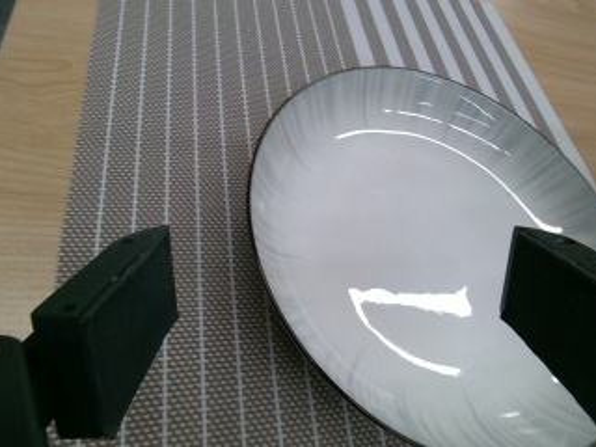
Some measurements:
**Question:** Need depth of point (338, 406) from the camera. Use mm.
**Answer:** It's about 149 mm away.

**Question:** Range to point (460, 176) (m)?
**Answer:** That's 0.221 m.

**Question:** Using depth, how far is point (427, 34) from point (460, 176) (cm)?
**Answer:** I get 13.1 cm.

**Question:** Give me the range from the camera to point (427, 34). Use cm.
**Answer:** Close to 29.1 cm.

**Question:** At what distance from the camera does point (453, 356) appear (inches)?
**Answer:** I'd estimate 6.6 in.

